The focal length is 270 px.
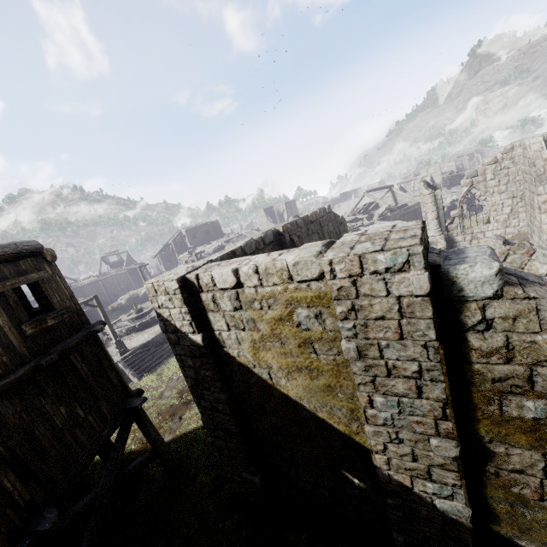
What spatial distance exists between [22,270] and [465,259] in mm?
9797

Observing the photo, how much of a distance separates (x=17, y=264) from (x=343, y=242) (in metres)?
8.25

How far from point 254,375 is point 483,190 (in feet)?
66.7

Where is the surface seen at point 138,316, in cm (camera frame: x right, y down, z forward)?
(-1267, 404, 2558)

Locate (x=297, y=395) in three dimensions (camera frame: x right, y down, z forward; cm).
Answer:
(50, 252, 565)

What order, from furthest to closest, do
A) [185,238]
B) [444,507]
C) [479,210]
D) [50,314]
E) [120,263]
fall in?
[120,263], [185,238], [479,210], [50,314], [444,507]

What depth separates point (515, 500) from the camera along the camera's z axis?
4176mm

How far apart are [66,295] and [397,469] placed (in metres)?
9.39

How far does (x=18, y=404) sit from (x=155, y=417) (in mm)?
9584

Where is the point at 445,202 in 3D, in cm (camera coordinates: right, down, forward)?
(2379, -974, 3778)

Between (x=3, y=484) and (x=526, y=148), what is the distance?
2463cm

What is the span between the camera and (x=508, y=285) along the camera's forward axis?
3352 mm

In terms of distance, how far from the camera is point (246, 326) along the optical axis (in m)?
5.72

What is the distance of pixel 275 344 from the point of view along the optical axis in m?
5.49

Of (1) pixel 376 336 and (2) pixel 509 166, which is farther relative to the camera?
(2) pixel 509 166

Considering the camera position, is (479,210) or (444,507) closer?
(444,507)

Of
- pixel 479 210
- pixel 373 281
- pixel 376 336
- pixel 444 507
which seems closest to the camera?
pixel 373 281

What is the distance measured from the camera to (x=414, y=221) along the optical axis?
4273 millimetres

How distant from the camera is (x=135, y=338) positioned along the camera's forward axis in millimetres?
22875

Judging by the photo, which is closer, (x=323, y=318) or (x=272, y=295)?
(x=323, y=318)

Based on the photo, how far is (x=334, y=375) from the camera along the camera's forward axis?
498cm

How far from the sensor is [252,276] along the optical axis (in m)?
5.14

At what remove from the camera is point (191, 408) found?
14.9 metres
